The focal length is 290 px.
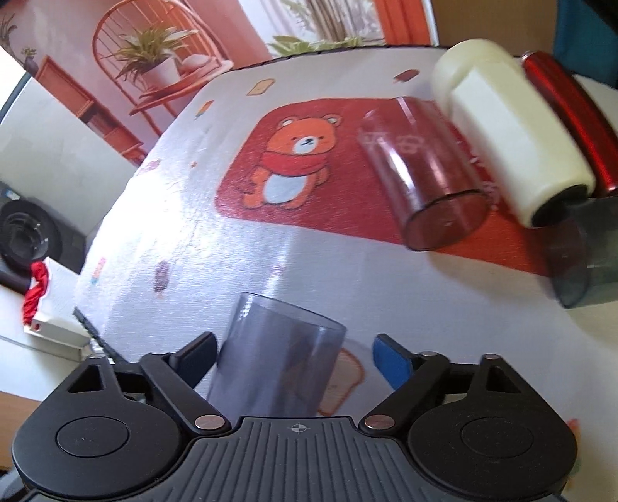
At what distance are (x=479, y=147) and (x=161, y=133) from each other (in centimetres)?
103.0

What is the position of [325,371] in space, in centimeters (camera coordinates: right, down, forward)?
(1.7, 6.6, 17.7)

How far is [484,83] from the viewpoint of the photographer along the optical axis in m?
0.135

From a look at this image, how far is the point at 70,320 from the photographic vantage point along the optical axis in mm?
925

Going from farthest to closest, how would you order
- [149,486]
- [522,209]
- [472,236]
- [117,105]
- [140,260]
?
[117,105], [140,260], [472,236], [522,209], [149,486]

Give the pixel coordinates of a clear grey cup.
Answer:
(275, 355)

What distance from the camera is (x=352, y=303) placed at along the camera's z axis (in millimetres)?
195

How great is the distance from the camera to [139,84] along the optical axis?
65.0 centimetres

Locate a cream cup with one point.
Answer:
(509, 127)

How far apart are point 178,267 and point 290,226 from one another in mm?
125

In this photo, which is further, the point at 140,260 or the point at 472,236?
the point at 140,260

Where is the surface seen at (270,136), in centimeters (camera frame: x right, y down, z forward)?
(-3.3, -15.3, 30.6)

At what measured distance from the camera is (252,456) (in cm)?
4.7

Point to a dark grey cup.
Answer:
(587,251)

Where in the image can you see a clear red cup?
[425,178]

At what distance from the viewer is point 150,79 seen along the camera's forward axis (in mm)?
633

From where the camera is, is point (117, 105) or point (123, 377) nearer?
point (123, 377)

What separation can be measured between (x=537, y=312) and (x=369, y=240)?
134mm

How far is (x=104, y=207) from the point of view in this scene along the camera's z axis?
1480 millimetres

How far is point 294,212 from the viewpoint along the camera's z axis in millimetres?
245

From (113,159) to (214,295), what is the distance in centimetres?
157.4

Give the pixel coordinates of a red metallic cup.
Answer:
(567, 115)
